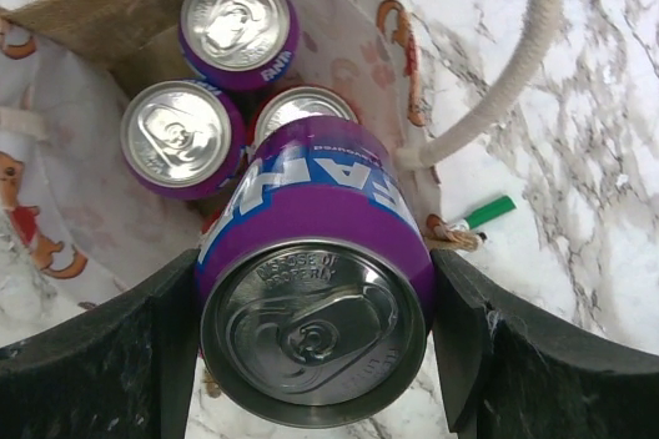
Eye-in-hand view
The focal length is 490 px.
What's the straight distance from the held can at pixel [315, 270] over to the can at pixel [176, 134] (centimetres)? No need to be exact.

16 cm

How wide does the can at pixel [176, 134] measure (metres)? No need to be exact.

0.06 m

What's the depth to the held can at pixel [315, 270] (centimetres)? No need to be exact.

11 cm

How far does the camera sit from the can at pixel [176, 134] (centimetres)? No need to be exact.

25 cm

